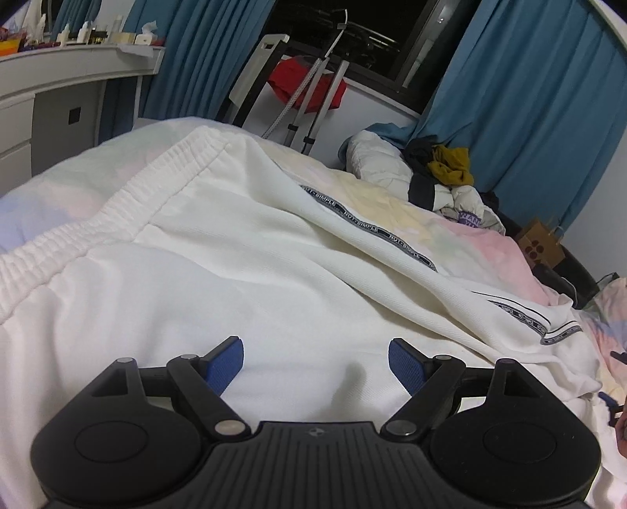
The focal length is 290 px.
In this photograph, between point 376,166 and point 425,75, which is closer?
point 376,166

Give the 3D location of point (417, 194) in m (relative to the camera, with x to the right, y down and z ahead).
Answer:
(0.400, -0.316, 1.107)

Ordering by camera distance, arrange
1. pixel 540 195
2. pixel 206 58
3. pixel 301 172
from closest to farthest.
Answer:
pixel 301 172 < pixel 206 58 < pixel 540 195

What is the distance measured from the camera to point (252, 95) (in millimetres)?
1004

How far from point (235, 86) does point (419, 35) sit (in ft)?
3.73

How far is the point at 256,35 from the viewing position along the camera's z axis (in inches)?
46.12

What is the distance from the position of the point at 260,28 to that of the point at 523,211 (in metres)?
1.97

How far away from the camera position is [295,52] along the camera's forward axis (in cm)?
129.0

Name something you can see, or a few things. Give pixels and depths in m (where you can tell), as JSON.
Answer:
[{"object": "white trousers", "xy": [243, 274]}, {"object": "bed", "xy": [489, 234], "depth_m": 0.691}]

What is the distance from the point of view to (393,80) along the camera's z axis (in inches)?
56.52

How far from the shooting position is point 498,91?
47.52 inches

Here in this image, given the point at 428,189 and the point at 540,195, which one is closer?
the point at 428,189

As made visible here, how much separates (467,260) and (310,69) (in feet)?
3.66

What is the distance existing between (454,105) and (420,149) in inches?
15.36

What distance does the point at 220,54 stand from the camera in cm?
121.1

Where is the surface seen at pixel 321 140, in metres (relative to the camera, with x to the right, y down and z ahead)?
(0.019, -0.742, 1.528)

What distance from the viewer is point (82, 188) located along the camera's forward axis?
0.22 metres

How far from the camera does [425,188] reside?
112.9 centimetres
